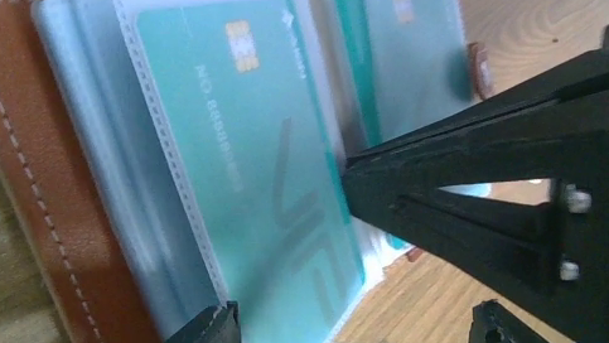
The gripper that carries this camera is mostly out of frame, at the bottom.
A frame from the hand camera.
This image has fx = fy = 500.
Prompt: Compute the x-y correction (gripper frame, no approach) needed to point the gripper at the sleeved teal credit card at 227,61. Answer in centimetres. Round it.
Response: Left by 3 centimetres / up by 4 centimetres.

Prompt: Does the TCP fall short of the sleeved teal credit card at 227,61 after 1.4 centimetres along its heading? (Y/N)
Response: Y.

